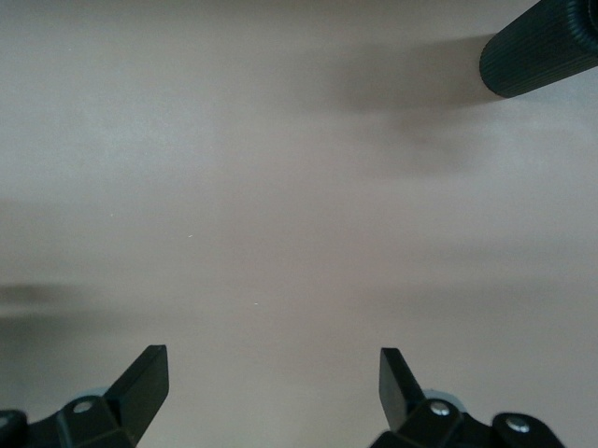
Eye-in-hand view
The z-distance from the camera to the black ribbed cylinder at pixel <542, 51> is 394 millimetres.
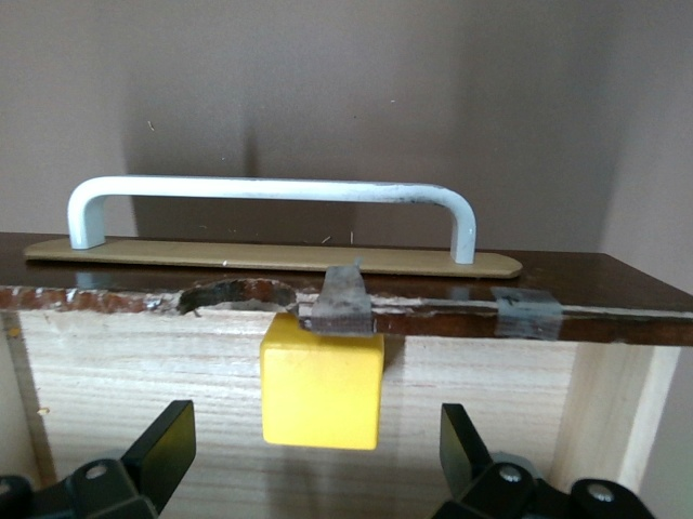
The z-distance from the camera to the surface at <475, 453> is 115 millimetres.
